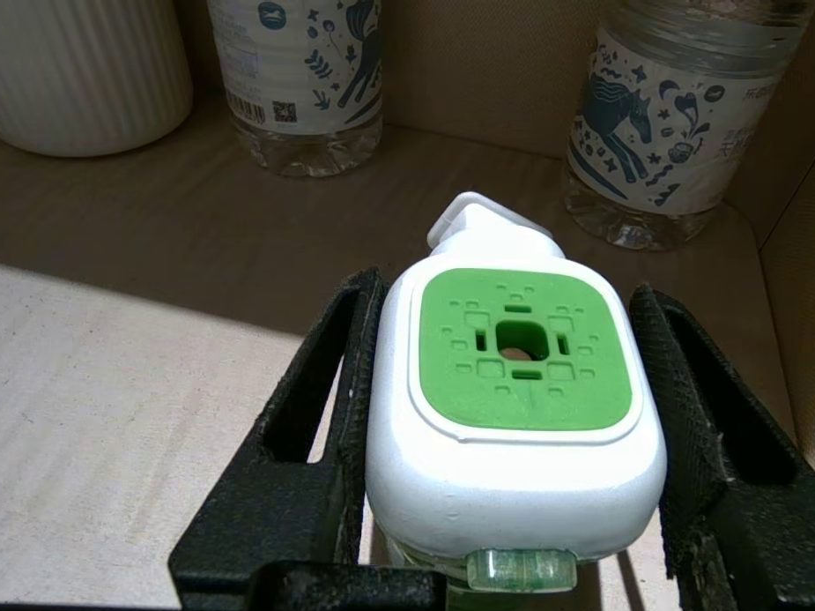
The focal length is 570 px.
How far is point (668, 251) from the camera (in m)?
0.244
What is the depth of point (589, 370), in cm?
8.7
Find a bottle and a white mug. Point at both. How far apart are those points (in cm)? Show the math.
Bottle: pixel (689, 60), depth ≈ 18.4 cm
White mug: pixel (70, 67), depth ≈ 22.5 cm
Difference across the image ≈ 23.0 cm
Depth difference = 22.5 − 18.4 = 4.1 cm
Straight-line distance = √(difference across the image² + depth difference²) = √(23.0² + 4.1²) = 23.4 cm
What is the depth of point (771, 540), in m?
0.068
